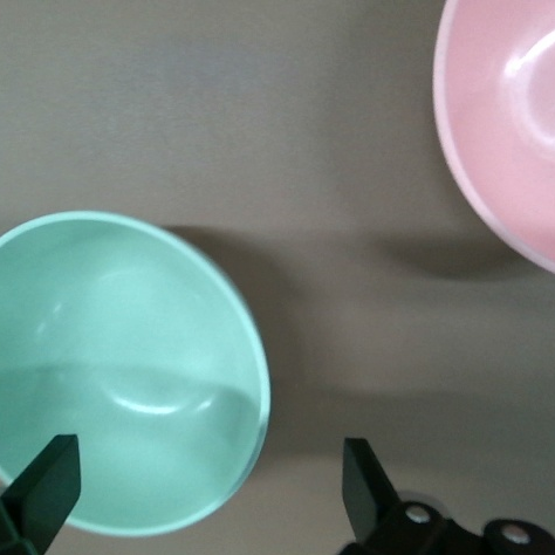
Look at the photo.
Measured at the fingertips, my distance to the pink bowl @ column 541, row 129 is 167 mm.
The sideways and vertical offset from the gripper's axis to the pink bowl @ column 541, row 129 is 120 mm right and 115 mm up.
